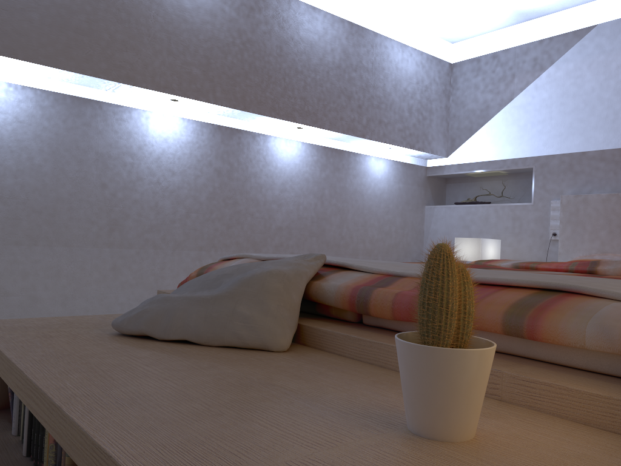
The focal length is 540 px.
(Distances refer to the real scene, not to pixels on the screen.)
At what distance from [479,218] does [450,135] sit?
2.61 feet

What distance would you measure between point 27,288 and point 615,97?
12.7ft

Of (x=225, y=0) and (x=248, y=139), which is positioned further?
(x=248, y=139)

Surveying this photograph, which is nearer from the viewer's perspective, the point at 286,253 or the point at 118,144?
the point at 118,144

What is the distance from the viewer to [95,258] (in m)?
3.03

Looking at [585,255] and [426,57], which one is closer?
[585,255]

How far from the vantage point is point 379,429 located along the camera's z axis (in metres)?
0.77

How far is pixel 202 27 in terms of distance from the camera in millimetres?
3186

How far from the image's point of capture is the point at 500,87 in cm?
436

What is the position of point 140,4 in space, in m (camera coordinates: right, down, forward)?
(-0.93, -1.25, 2.94)

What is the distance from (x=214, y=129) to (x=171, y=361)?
101 inches

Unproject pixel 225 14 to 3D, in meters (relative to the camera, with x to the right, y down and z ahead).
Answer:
(-0.52, -1.33, 3.28)

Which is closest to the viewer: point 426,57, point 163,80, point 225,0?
point 163,80

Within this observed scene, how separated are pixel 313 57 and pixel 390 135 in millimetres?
914

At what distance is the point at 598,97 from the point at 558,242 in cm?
105

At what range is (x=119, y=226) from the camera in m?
3.11

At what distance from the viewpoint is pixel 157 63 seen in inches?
119

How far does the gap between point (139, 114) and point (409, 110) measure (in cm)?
220

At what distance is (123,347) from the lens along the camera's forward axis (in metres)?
1.25

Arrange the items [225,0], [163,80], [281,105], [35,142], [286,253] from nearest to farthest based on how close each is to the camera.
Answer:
[35,142]
[163,80]
[225,0]
[281,105]
[286,253]

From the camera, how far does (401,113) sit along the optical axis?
4.32 meters

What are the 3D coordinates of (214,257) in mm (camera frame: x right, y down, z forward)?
(-628, 161, 3515)

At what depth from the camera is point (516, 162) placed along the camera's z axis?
4.22m
